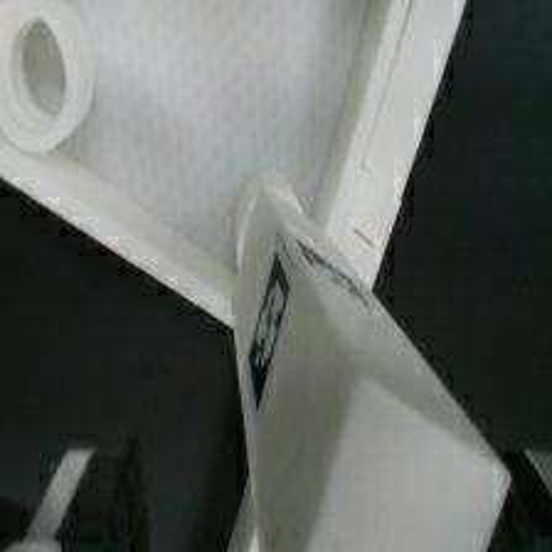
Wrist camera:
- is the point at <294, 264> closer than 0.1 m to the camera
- yes
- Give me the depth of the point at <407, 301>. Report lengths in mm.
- Maybe 217 mm.
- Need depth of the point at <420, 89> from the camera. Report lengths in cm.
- 16.6 cm from the camera.
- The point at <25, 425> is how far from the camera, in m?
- 0.199 m or so.
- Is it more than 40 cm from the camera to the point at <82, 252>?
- no
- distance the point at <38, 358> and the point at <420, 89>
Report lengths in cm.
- Best guess: 19.3 cm.
